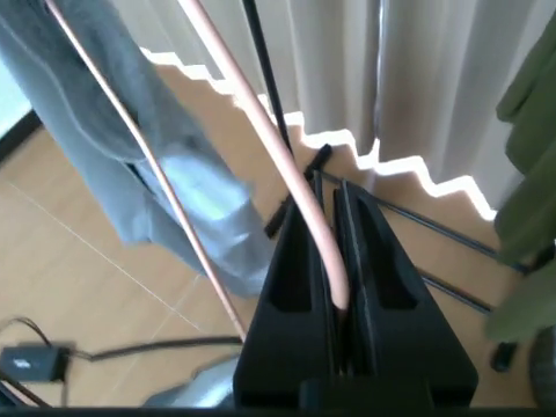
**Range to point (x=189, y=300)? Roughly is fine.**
121 cm

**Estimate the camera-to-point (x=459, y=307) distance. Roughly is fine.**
99 cm

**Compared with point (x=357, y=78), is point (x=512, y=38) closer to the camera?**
Yes

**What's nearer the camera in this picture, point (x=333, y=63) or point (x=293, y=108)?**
Point (x=333, y=63)

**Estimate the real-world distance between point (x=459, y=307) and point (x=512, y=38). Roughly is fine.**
67 cm

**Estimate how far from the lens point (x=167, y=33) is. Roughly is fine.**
130 cm

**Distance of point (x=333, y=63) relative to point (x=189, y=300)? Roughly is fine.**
83 cm

